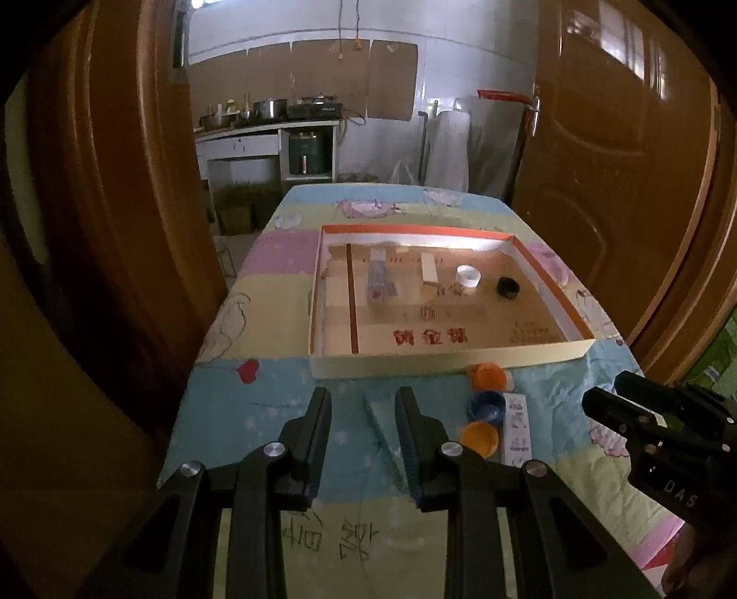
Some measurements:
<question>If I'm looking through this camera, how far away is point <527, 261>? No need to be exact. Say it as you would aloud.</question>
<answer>three hundred sixty-three millimetres</answer>
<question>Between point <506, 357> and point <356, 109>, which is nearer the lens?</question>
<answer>point <506, 357></answer>
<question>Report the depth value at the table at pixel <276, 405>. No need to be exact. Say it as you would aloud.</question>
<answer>two hundred ten millimetres</answer>
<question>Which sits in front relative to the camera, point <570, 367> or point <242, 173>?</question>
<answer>point <570, 367></answer>
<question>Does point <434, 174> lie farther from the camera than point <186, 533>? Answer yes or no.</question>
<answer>yes</answer>
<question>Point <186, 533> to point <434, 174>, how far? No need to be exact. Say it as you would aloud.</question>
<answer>one thousand six hundred fifty-eight millimetres</answer>
